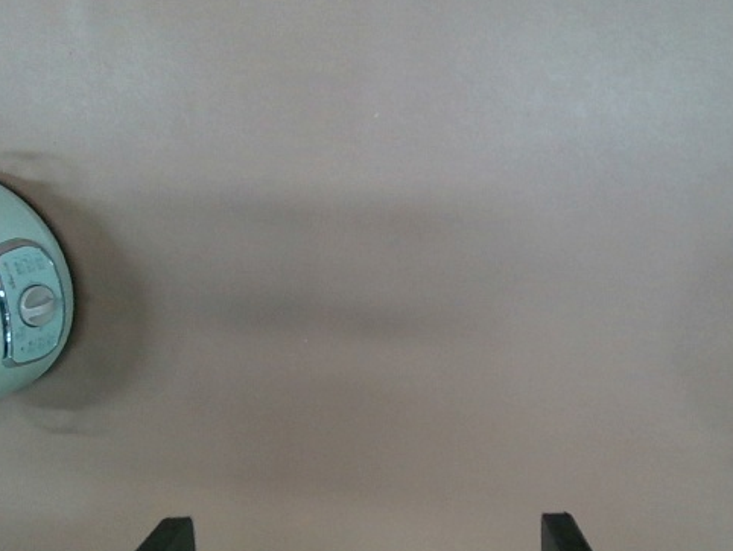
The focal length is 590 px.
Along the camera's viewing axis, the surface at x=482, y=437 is 61.2 cm out.
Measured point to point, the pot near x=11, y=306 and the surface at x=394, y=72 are 41.3 cm apart.
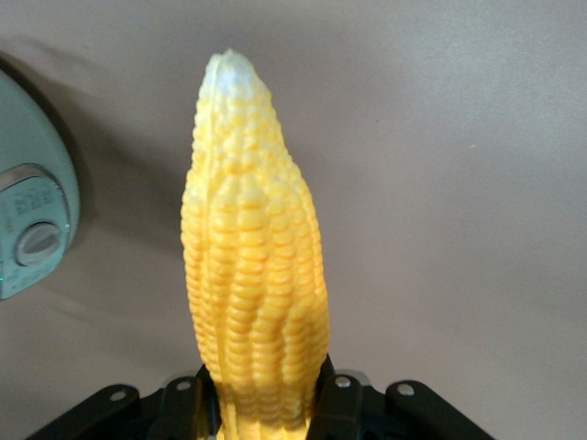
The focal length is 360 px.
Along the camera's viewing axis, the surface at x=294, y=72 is 28.3 cm out.
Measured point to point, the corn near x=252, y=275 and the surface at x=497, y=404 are 43.5 cm apart.
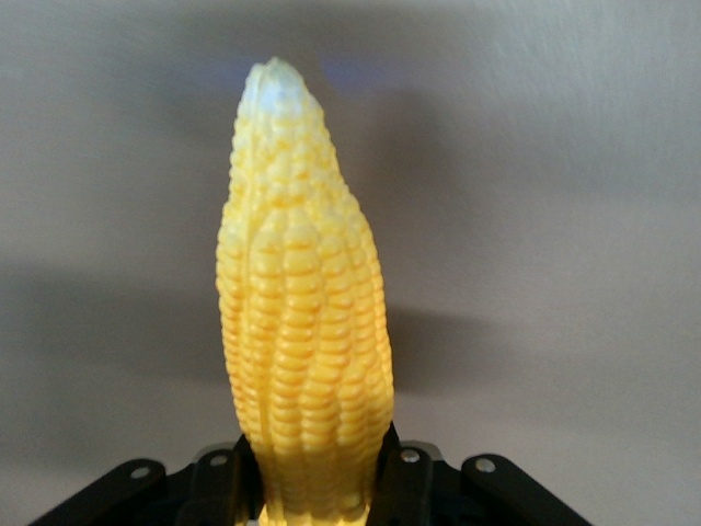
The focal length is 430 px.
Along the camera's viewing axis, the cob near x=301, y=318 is 9.6 cm out.
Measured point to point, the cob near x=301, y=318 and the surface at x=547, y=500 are 7.0 cm apart.
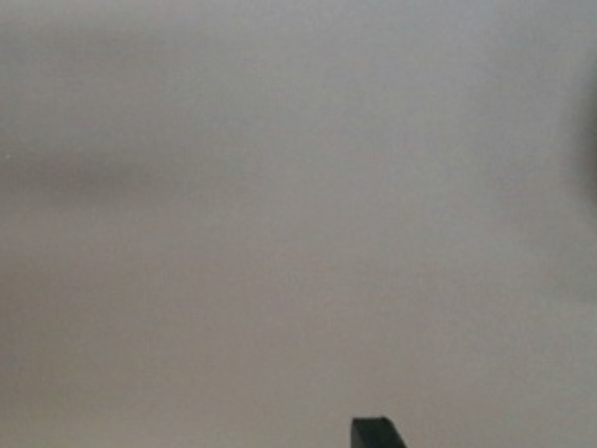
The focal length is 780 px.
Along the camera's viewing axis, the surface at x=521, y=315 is 69.5 cm out.
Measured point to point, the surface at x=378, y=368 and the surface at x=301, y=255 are 12.5 cm apart.
